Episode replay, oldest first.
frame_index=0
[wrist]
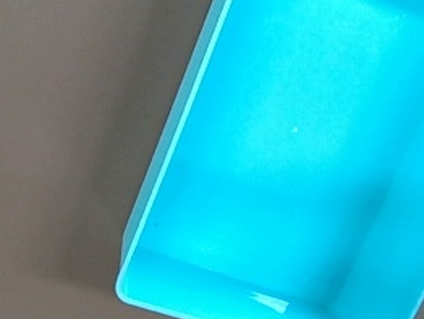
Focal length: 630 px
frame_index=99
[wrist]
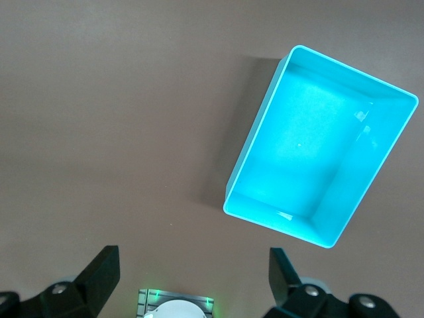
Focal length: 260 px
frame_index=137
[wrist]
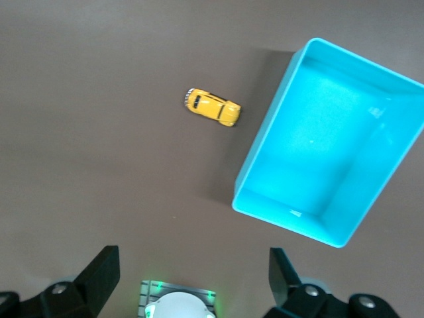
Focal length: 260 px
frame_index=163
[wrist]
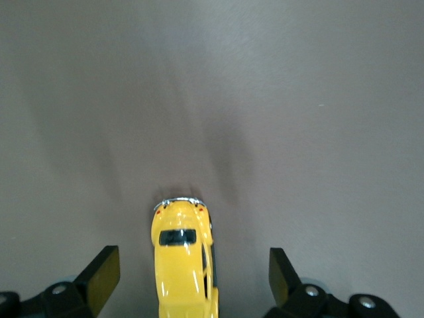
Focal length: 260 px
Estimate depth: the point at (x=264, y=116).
Estimated at 7.9 inches.

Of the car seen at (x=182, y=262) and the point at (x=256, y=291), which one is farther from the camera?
Looks like the point at (x=256, y=291).

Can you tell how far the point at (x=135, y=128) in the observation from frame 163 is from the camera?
Approximately 8.0 inches.

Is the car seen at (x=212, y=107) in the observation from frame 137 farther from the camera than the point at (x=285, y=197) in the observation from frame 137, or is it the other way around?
I'd go with the point at (x=285, y=197) in the observation from frame 137.

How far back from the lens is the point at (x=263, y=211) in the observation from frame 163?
Roughly 8.1 inches from the viewpoint.

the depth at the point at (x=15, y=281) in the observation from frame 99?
It's roughly 25.6 inches from the lens.

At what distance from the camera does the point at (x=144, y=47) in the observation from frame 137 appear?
The depth is 19.3 inches.

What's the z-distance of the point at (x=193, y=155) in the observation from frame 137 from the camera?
I'd say 21.9 inches.

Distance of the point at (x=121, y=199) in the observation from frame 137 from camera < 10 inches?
Nope.

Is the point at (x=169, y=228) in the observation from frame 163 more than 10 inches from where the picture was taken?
Nope.

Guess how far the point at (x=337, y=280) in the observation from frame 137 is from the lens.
25.3 inches from the camera.

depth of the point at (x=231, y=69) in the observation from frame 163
The point at (x=231, y=69) in the observation from frame 163 sits about 7.8 inches away.

